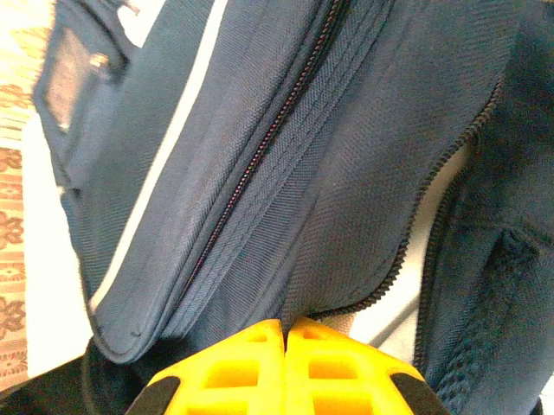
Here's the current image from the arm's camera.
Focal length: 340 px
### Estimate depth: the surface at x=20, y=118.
585 mm.

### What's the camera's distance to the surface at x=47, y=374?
174 mm.

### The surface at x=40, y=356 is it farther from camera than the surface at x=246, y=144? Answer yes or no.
Yes.

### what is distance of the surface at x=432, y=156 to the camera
90 mm.

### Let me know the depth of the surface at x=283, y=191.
113 mm.

